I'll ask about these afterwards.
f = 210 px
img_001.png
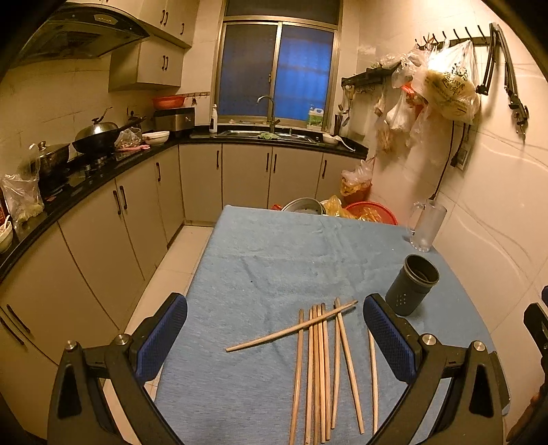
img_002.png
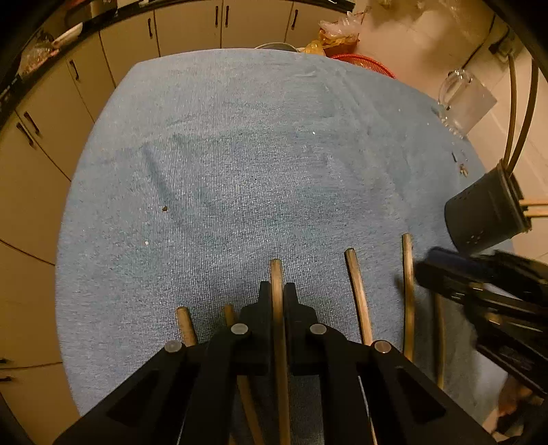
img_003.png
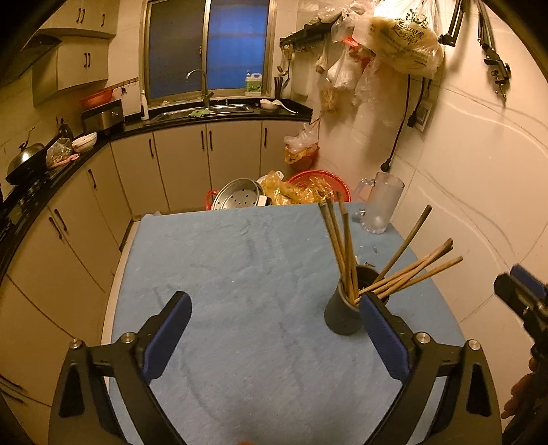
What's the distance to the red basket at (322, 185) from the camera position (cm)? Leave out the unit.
96.1
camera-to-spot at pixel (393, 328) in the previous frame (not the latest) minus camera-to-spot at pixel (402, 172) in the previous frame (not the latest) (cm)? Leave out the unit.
-5.5
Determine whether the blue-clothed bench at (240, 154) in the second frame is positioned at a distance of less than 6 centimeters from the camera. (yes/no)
no
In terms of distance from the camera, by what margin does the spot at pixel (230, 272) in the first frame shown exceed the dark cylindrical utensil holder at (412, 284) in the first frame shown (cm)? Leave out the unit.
9.8
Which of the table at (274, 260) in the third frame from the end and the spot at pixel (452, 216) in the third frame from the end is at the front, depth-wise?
table at (274, 260) in the third frame from the end
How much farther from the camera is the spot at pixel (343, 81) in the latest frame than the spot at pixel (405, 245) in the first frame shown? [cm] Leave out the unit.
13.8
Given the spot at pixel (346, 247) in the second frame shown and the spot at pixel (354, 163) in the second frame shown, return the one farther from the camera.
spot at pixel (354, 163) in the second frame shown
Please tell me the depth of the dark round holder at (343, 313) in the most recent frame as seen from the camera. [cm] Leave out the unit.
27.8
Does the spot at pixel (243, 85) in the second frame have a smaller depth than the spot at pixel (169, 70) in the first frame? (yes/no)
yes
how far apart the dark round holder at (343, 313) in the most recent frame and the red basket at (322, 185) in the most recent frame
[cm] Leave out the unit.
77.9
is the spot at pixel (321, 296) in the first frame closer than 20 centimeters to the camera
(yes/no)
no
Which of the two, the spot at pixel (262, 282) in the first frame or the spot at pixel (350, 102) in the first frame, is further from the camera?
spot at pixel (350, 102) in the first frame
